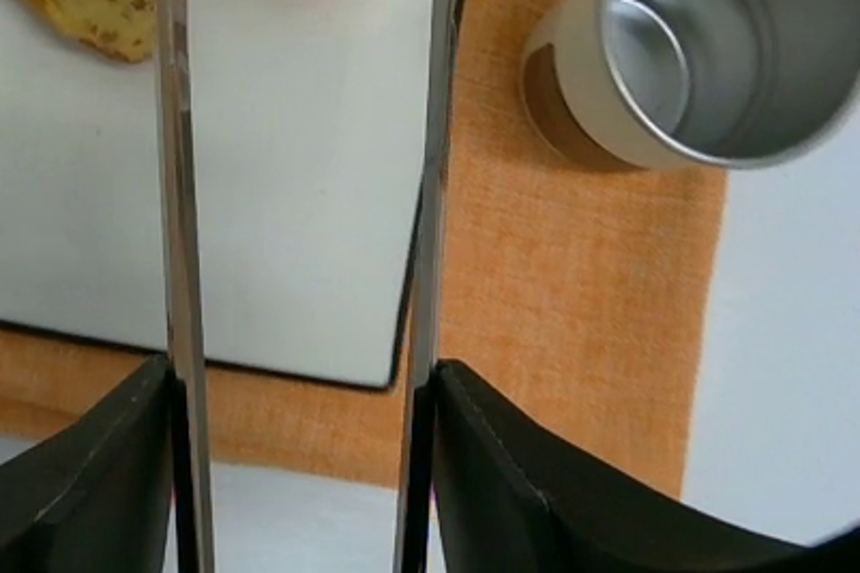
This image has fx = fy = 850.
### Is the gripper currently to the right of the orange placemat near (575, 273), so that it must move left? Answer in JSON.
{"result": false}

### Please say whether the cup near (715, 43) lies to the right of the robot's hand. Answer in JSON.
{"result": true}

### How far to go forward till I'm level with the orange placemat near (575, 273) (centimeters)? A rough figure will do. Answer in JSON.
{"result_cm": 11}

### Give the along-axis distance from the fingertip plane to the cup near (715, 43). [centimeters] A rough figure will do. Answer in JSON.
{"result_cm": 15}

